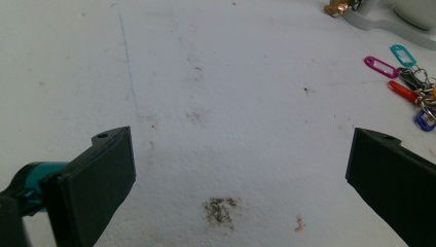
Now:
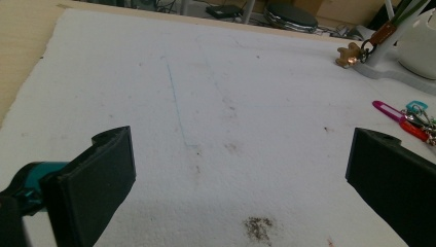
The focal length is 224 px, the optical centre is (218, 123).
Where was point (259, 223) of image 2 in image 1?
[221, 204]
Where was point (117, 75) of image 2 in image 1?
[51, 29]
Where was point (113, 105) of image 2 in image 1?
[45, 69]
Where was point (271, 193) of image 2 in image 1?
[238, 169]
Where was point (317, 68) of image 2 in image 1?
[302, 17]
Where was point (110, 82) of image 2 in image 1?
[41, 39]
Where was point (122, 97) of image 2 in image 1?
[58, 58]
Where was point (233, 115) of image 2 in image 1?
[199, 77]
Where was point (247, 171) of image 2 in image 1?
[211, 144]
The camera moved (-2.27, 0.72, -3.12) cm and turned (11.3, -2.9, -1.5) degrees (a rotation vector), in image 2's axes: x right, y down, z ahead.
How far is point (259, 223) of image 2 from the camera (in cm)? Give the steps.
Match in image 1: (221, 204)
Lens distortion: small
Corrected for the turn = (221, 204) rotated by (-11.3, 2.9, 1.5) degrees = (230, 259)
Shift in y = 259 - 223 = 36 px
Pixels from centre = 259 - 123 = 136 px
Depth = (focal length × move down - pixels from centre × move ahead) / shift = (224 × 0.72 - 136 × (-3.12)) / 36 = (161.28 - (-424.32)) / 36 = 585.6 / 36 = 16.3 cm
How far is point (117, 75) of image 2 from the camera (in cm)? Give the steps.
Match in image 1: (51, 29)
Lens distortion: small
Corrected for the turn = (51, 29) rotated by (-11.3, 2.9, 1.5) degrees = (79, 76)
Shift in x = 79 - 117 = -38 px
Pixels from centre = 79 - 218 = -139 px
Depth = (focal length × move right - pixels from centre × move ahead) / shift = (224 × (-2.27) - (-139) × (-3.12)) / (-38) = (-508.48 - 433.68) / (-38) = -942.16 / (-38) = 24.8 cm
